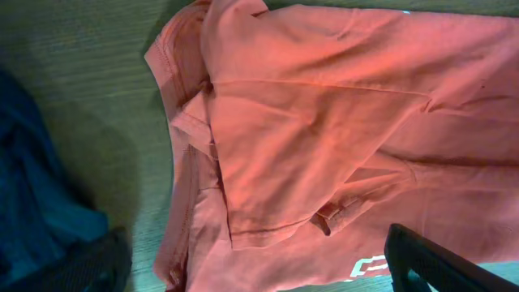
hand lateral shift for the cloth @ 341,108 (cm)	right by 7.3
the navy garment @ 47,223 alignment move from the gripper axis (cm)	left by 16.5 and down by 7.0
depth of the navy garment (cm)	20.2
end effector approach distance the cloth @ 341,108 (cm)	15.5
